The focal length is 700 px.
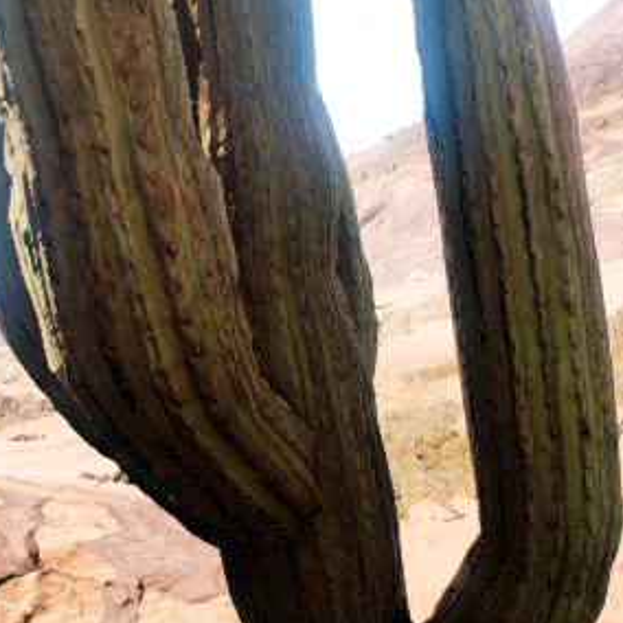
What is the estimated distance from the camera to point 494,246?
1735mm

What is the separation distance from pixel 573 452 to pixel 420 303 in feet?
49.0

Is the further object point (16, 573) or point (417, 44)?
point (16, 573)

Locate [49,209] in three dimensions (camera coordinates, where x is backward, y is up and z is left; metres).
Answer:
(-1.24, 0.18, 0.46)

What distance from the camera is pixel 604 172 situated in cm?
1768

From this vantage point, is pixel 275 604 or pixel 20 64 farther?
pixel 275 604

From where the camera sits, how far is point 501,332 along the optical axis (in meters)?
1.75

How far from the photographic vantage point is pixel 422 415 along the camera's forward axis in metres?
6.11

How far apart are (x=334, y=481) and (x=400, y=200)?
74.4 feet

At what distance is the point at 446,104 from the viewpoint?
70.3 inches

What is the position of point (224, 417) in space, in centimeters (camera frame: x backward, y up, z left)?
(-142, -22, 17)

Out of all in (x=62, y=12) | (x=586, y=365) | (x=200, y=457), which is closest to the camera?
(x=62, y=12)

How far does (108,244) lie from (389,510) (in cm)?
118

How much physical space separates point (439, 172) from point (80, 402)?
1.05m

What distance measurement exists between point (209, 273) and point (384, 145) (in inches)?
1382

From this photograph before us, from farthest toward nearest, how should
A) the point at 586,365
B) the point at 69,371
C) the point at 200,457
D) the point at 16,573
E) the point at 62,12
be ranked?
the point at 16,573
the point at 586,365
the point at 200,457
the point at 69,371
the point at 62,12

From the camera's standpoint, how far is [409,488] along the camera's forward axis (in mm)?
4462

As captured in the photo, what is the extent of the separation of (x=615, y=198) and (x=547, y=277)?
49.7 feet

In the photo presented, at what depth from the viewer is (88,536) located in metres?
2.92

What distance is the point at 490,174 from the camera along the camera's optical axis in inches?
67.8

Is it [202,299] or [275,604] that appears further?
[275,604]

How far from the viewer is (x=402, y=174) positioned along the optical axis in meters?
27.0

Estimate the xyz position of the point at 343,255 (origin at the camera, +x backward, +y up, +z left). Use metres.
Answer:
(-2.51, 0.20, -0.12)
